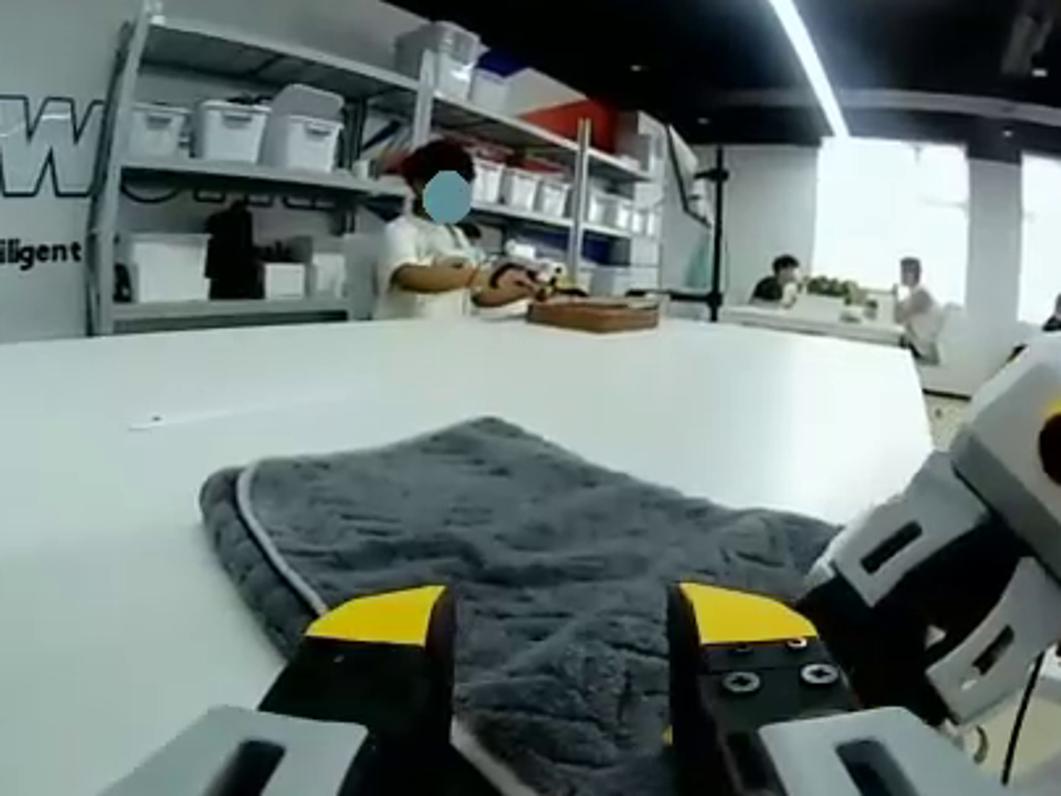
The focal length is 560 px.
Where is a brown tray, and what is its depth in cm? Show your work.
Location: (571, 313)
Endpoints: (529, 313), (657, 317)
Apparent size = √((657 − 529)² + (317 − 313)²) = 128 px
Actual size ≈ 36.2 cm
Depth = focal length × actual size ÷ apparent size = 560 × 36.2 ÷ 128 = 158.4 cm
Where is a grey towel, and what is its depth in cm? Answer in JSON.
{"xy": [558, 550], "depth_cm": 25.4}
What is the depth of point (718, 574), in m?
0.219
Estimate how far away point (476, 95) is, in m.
3.014
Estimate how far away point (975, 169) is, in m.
4.236
